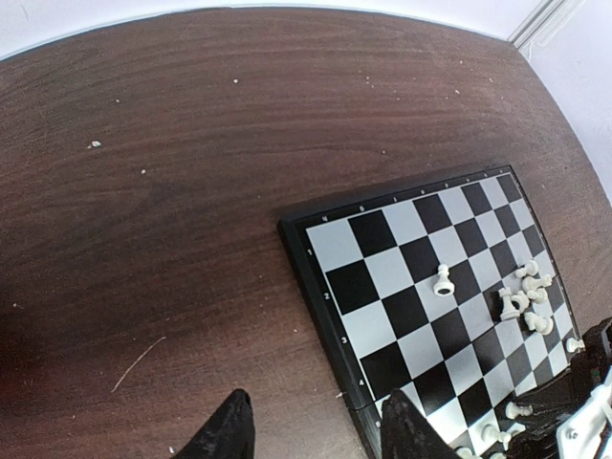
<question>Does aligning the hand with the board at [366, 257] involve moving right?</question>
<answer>Yes.</answer>
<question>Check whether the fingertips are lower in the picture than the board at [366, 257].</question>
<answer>Yes.</answer>
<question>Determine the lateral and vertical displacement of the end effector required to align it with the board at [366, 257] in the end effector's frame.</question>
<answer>3.5 centimeters right, 2.0 centimeters down.</answer>
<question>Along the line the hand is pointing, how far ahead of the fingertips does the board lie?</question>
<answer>14.1 centimeters.</answer>
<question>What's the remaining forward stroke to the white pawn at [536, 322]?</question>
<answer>13.1 centimeters.</answer>
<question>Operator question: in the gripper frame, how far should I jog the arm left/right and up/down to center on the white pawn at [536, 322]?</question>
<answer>20.5 centimeters right, 8.6 centimeters down.</answer>
